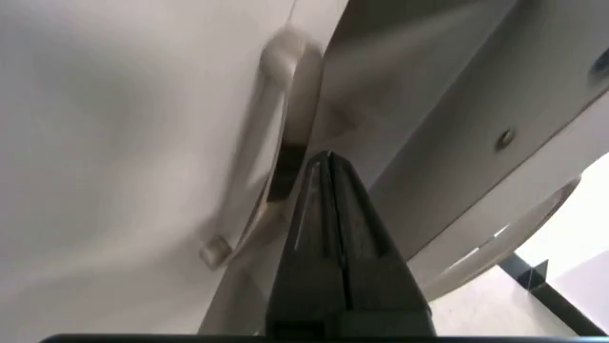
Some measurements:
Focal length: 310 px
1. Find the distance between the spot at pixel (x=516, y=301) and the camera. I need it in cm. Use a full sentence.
Looking through the camera, the spot at pixel (x=516, y=301) is about 125 centimetres away.
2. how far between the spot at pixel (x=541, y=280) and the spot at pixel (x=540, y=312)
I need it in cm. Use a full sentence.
Between the spot at pixel (x=541, y=280) and the spot at pixel (x=540, y=312), the distance is 12 centimetres.
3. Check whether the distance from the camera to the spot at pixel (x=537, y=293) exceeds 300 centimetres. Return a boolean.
false
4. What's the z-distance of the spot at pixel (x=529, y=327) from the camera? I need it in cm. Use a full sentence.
The depth of the spot at pixel (x=529, y=327) is 117 centimetres.
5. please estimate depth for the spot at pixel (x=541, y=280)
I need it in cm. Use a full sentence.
The spot at pixel (x=541, y=280) sits 127 centimetres from the camera.
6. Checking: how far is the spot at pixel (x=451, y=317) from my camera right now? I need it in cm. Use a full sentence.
The range from the camera to the spot at pixel (x=451, y=317) is 110 centimetres.
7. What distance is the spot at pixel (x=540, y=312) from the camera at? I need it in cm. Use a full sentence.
Looking through the camera, the spot at pixel (x=540, y=312) is about 125 centimetres away.
